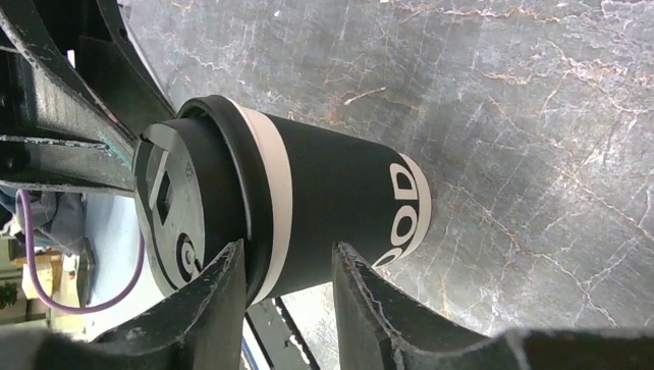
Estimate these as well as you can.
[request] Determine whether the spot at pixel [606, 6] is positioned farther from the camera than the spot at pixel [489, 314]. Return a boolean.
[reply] false
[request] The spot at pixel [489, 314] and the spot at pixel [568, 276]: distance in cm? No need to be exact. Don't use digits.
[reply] four centimetres
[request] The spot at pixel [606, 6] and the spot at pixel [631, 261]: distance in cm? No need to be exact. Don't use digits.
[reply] nine centimetres
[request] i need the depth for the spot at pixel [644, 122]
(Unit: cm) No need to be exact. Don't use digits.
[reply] sixteen centimetres
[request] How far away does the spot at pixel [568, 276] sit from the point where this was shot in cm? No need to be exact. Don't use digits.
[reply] eighteen centimetres
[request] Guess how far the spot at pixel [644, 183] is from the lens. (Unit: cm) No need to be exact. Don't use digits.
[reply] sixteen centimetres
